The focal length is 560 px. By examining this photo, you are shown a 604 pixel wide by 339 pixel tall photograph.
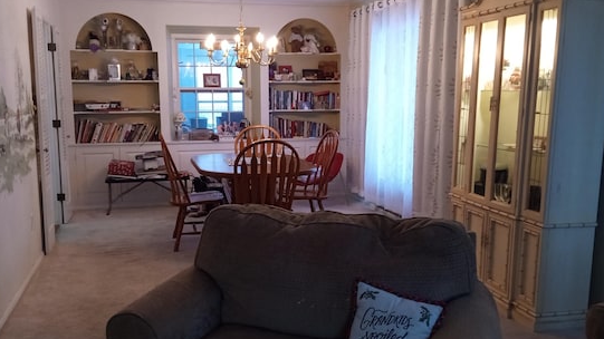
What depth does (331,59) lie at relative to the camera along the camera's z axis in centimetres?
710

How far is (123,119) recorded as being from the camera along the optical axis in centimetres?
661

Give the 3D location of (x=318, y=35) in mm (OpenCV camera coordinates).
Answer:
(208, -1675, 7064)

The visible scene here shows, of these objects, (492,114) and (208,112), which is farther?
(208,112)

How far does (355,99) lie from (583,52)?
374cm

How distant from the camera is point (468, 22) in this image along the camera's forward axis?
11.9 feet

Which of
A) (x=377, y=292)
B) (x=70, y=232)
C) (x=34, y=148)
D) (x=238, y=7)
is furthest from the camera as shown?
(x=238, y=7)

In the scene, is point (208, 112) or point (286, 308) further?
point (208, 112)

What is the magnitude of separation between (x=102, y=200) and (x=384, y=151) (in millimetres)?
3225

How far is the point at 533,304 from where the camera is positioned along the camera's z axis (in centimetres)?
310

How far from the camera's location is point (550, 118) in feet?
9.68

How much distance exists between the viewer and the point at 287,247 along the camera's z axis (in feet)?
6.97

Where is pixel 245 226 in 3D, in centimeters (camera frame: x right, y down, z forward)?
(-22, 23, 221)

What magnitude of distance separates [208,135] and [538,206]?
4.34 m

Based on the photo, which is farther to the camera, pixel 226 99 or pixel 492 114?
pixel 226 99

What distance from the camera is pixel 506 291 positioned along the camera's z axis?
330cm

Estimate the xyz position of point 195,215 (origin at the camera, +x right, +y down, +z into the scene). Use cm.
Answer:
(-107, 47, 567)

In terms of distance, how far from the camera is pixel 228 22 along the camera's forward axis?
6.56 metres

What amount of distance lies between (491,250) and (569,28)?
4.34 feet

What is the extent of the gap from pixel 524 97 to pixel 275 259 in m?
1.80

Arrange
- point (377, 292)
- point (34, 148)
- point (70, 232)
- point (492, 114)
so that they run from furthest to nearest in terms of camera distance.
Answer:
point (70, 232), point (34, 148), point (492, 114), point (377, 292)

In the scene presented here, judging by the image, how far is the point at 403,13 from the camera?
5.42 metres

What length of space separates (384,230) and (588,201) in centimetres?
153
